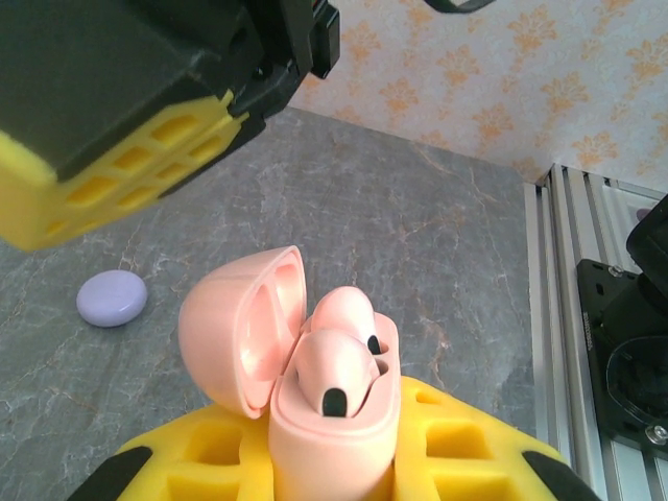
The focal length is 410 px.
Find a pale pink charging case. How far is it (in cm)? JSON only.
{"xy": [231, 352], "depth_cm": 5.7}
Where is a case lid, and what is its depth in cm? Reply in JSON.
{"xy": [242, 317], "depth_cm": 6.1}
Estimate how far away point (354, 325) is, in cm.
7.9
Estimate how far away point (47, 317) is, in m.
0.311
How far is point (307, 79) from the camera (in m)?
0.641
